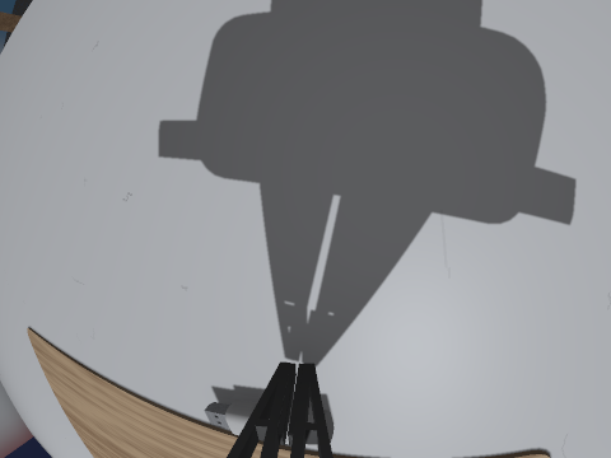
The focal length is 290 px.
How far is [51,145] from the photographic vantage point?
120 millimetres

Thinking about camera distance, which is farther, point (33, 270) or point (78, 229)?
point (33, 270)

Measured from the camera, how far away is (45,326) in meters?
0.168

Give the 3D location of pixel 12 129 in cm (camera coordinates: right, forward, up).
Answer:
(-24.5, 14.6, 8.1)

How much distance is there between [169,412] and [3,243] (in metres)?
0.261

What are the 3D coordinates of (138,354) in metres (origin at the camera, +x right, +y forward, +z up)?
(-0.083, 0.119, -0.061)

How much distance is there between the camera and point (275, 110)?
0.076 m

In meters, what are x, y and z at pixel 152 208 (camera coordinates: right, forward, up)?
(-0.056, 0.097, 0.008)

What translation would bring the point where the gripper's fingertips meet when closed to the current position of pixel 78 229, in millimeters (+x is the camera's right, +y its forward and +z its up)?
(-113, 34, 44)

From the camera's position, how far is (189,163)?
0.088 meters

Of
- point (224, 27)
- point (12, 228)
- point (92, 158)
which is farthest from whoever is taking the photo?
point (12, 228)

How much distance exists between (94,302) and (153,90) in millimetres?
110

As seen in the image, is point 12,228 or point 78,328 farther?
point 12,228

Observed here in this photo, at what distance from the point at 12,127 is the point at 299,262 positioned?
0.268 metres

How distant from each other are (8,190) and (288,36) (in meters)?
0.269

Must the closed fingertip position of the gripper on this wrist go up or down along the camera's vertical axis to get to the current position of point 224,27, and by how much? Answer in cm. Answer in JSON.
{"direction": "up", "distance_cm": 10.8}

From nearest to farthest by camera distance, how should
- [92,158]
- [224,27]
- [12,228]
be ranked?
1. [224,27]
2. [92,158]
3. [12,228]

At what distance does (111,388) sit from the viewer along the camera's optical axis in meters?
0.137

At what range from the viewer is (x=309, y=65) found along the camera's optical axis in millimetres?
71

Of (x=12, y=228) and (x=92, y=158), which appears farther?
(x=12, y=228)

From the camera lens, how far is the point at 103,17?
9.4cm

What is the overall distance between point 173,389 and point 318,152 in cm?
12.4

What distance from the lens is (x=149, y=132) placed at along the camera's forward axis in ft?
0.302

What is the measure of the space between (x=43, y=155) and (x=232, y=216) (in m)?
0.148

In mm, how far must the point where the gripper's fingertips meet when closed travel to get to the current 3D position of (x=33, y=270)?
218

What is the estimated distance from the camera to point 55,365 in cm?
17.5
